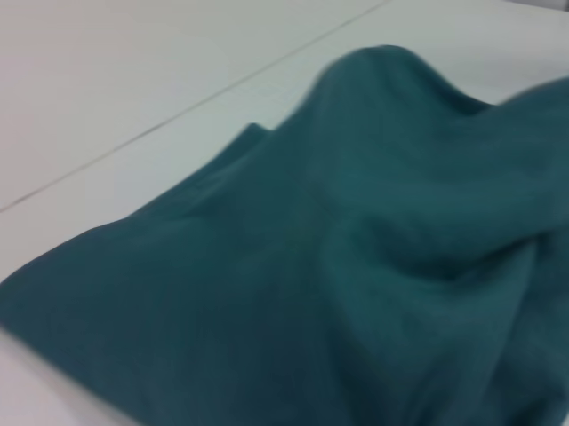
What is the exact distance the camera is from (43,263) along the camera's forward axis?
0.297 m

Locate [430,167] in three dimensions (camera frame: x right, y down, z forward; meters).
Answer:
(0.101, -0.033, 0.360)

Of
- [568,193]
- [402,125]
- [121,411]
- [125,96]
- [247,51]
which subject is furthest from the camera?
[247,51]

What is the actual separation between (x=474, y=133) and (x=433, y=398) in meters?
0.232

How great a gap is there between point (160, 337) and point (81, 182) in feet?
0.522

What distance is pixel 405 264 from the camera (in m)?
0.278

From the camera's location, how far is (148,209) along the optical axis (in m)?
0.334

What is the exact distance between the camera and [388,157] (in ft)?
1.204

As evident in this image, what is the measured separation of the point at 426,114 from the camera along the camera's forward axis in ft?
1.361

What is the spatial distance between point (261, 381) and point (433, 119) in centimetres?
26.2

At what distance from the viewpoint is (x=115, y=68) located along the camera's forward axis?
51.7 centimetres

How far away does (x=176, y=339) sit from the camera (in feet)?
0.832

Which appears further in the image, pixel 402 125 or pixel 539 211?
pixel 402 125

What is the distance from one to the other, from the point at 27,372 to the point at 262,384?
0.348 feet

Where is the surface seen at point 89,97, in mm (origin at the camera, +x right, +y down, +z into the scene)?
(-163, -104, 471)

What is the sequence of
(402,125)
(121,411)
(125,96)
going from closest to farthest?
(121,411) → (402,125) → (125,96)

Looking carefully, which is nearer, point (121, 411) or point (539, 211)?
point (121, 411)

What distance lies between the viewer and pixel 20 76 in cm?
50.5

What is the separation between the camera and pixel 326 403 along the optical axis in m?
0.220

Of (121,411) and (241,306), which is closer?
(121,411)

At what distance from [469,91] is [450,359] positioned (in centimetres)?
30.6

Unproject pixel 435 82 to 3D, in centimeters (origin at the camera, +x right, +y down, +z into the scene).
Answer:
(12.8, -11.0, 44.5)

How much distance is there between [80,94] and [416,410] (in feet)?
1.276
